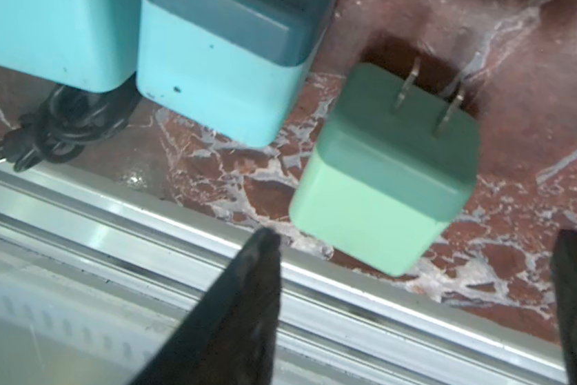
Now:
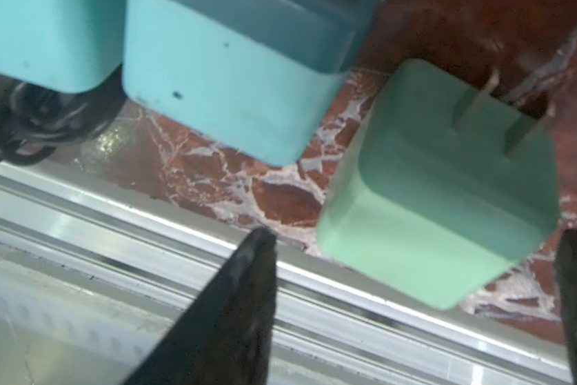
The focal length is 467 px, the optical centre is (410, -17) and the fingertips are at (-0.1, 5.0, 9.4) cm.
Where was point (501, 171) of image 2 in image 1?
[430, 148]
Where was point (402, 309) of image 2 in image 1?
[382, 301]
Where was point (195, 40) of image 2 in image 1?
[189, 43]
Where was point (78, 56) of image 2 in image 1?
[104, 62]
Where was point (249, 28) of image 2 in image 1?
[227, 33]
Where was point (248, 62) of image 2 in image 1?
[227, 59]
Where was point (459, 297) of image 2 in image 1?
[409, 263]
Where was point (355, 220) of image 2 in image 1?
[318, 194]
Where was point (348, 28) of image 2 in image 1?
[299, 31]
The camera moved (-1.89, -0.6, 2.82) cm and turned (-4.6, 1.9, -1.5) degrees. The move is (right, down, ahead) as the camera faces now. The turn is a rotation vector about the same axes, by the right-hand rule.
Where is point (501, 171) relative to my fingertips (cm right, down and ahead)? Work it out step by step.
Match in image 1: (430, 148)
Lens distortion: small
With the camera's turn undone = (430, 148) rotated by (4.6, -1.9, 1.5) degrees = (410, 107)
Parallax in x = 410 − 501 = -91 px
Pixels from centre = 410 − 410 = 0 px
Depth = (focal length × move right − pixels from centre × move ahead) ÷ parallax = (467 × (-1.89) − 0 × 2.82) ÷ (-91) = (-882.63 − 0) ÷ (-91) = -882.63 ÷ (-91) = 9.7 cm
Right of the camera ≈ 1.9 cm
Down from the camera ≈ 3.7 cm
Offset = (right, down, depth) − fingertips = (1.9, 3.7, 9.7) − (-0.1, 5.0, 9.4) = (2.0, -1.3, 0.3) cm
Between the fingers? maybe
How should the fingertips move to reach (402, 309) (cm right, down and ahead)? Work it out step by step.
Match in image 1: (382, 301)
Lens distortion: small
With the camera's turn undone = (382, 301) rotated by (4.6, -1.9, 1.5) degrees = (361, 249)
Parallax in y = 249 − 309 = -60 px
Pixels from centre = 249 − (-17) = 266 px
Depth = (focal length × move down − pixels from centre × move ahead) ÷ parallax = (467 × (-0.6) − 266 × 2.82) ÷ (-60) = (-280.2 − 750.12) ÷ (-60) = -1030.32 ÷ (-60) = 17.2 cm
Right of the camera ≈ -0.3 cm
Down from the camera ≈ 11.2 cm
Offset = (right, down, depth) − fingertips = (-0.3, 11.2, 17.2) − (-0.1, 5.0, 9.4) = (-0.2, 6.2, 7.8) cm
Between the fingers? no
